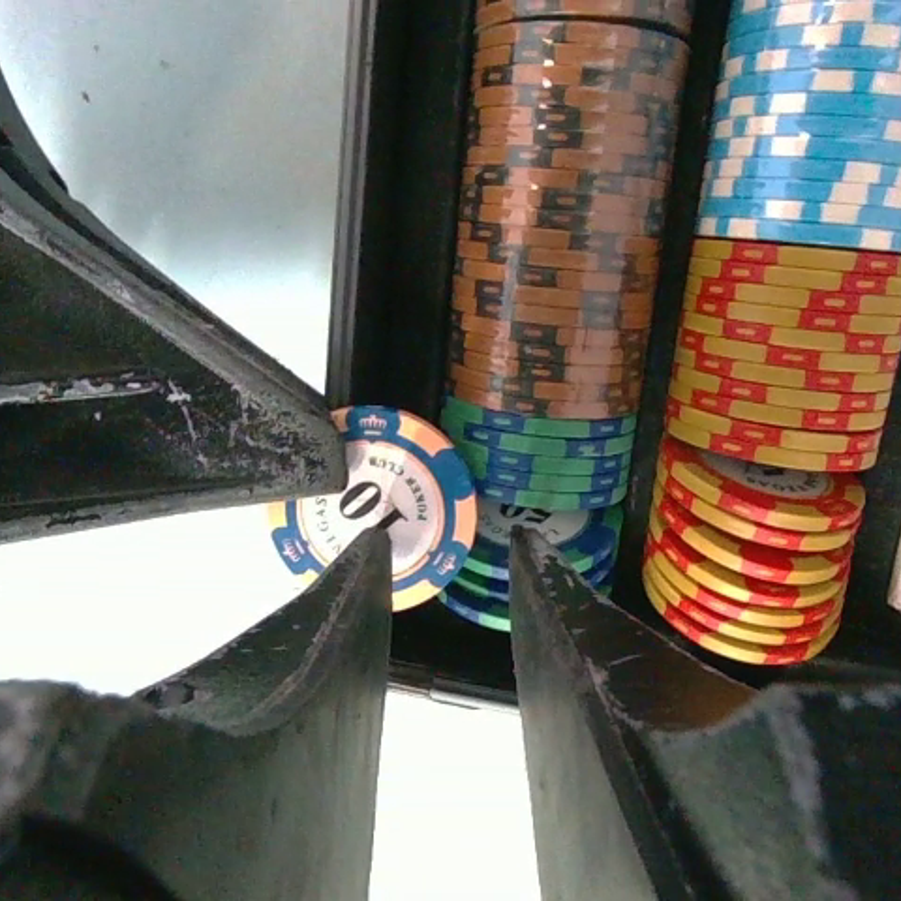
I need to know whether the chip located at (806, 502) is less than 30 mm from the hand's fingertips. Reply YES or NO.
NO
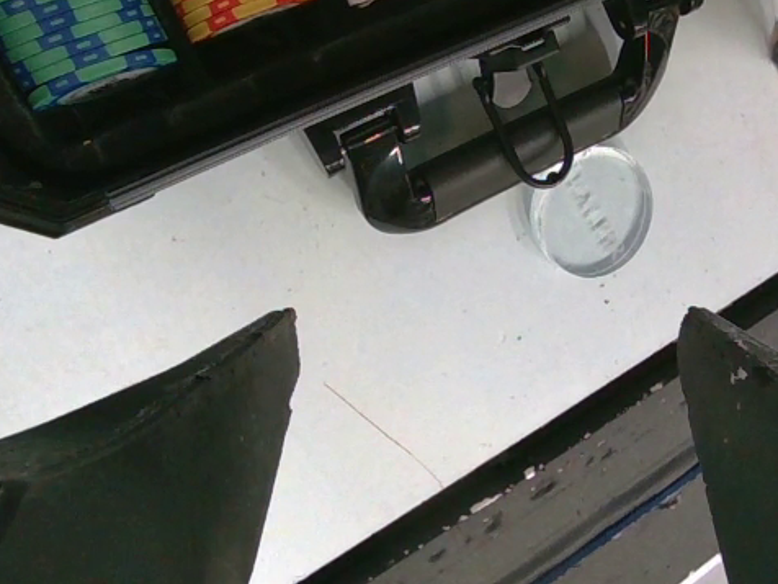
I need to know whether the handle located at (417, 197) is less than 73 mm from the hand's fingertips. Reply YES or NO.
NO
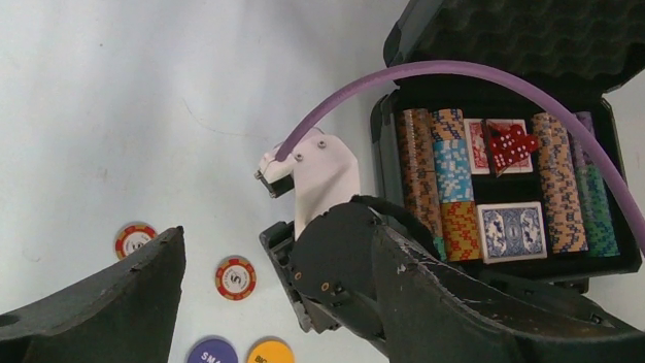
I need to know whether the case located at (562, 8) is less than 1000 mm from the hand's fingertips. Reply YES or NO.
YES
